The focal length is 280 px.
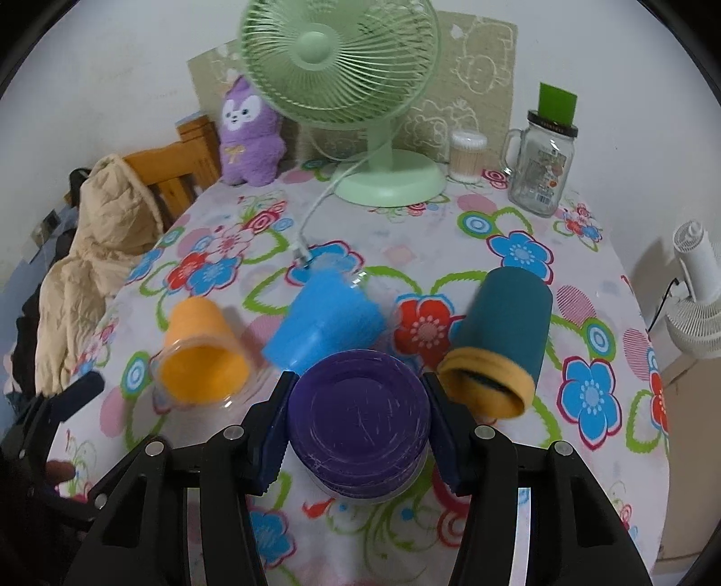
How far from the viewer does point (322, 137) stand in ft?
1.452

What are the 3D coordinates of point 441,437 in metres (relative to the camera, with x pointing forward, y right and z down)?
(0.082, 0.028, 0.043)

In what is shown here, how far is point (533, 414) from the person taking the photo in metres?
0.168

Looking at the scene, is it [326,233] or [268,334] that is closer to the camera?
[268,334]

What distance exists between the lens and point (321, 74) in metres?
0.187

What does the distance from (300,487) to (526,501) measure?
6.20 inches

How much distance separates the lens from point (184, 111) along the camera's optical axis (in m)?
0.404

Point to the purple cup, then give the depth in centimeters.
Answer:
(359, 417), 9.2 centimeters

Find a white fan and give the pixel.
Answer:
(693, 292)

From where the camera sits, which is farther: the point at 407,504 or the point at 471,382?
the point at 471,382

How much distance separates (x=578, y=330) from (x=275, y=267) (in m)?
0.320

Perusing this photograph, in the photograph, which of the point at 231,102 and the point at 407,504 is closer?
the point at 407,504

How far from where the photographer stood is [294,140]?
454 millimetres

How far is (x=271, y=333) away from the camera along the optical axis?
23.6 cm

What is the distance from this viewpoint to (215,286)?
283mm

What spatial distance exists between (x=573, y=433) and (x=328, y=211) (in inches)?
14.28

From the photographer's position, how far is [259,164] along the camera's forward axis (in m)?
0.398

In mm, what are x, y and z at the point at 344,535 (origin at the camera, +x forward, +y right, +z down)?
(134, -9, 146)

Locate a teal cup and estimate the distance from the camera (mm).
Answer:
[504,334], 152 mm

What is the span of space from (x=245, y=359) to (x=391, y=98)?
10.70 inches
